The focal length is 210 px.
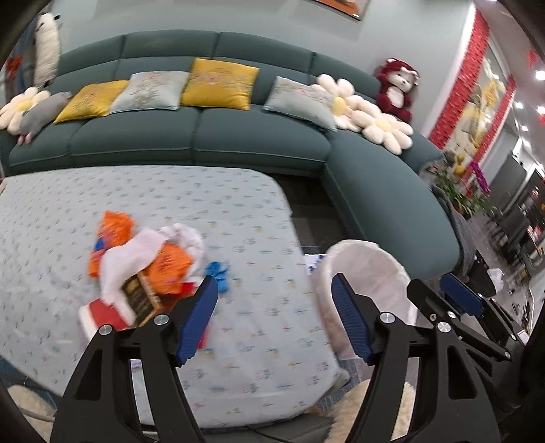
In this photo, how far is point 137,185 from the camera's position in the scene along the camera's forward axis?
447mm

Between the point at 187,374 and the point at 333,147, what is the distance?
1.136 m

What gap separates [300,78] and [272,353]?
1.600m

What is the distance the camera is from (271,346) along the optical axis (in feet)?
0.938

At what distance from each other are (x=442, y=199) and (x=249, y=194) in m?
1.100

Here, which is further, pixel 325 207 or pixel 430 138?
pixel 430 138

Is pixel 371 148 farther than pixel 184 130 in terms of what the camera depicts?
Yes

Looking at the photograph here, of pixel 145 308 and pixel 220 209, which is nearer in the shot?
pixel 145 308

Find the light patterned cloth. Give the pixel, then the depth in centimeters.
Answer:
(238, 218), 45.5 centimeters

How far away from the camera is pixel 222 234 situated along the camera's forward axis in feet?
1.361

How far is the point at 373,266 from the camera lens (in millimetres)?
487

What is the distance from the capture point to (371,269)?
49.3 centimetres

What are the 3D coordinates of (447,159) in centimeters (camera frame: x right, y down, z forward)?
(189.9, -66.5, 162.8)

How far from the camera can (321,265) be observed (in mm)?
390

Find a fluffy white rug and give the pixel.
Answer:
(347, 413)

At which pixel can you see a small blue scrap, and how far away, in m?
(218, 273), 0.337 m

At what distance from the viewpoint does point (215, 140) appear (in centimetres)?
87.4

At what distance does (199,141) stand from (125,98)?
55.3 centimetres

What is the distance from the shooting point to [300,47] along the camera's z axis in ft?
3.825

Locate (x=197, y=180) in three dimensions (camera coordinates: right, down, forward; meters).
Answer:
(-0.198, -0.104, 0.510)
